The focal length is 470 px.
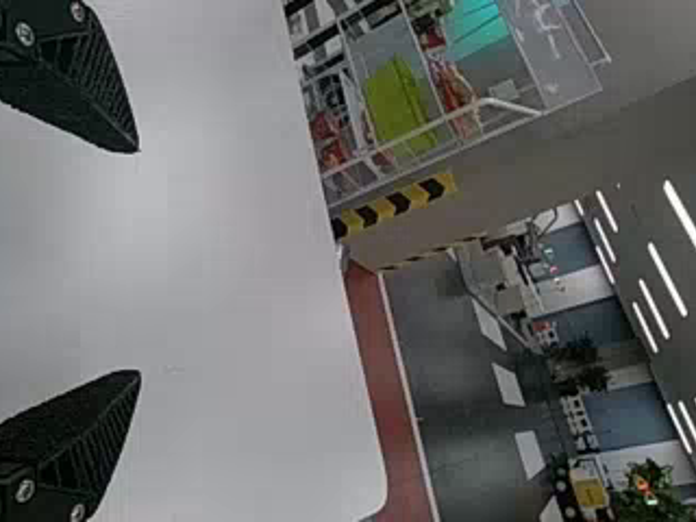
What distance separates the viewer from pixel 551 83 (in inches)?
72.13

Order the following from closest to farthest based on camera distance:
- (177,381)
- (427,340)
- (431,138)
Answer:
(177,381)
(431,138)
(427,340)

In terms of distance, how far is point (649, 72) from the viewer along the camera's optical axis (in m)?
2.11

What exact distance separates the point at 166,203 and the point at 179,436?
0.18 m

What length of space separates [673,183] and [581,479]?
15.451 ft

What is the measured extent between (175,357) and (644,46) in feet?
8.30

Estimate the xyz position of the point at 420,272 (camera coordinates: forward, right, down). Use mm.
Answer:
(4694, 707, 117)

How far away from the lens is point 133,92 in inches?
14.93

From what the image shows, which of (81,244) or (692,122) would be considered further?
(692,122)

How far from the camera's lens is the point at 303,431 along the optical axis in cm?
43.5

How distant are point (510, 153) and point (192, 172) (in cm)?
214.1

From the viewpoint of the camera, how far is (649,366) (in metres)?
10.30

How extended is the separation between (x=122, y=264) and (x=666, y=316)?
9.58 meters

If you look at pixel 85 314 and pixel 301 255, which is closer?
pixel 85 314

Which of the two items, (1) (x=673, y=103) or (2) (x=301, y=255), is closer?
(2) (x=301, y=255)

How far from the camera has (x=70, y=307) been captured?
0.27m

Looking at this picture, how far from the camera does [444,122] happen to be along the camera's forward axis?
1.79 metres

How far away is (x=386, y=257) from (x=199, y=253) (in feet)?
9.05

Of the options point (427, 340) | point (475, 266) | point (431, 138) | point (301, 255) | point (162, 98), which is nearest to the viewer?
point (162, 98)

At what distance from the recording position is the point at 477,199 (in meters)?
2.65

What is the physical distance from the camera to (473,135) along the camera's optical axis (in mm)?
1921

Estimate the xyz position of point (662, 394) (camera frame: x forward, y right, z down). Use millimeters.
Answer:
(10196, 6565, 2805)

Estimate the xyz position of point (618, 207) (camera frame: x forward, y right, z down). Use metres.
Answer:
(7.783, 4.335, -0.857)
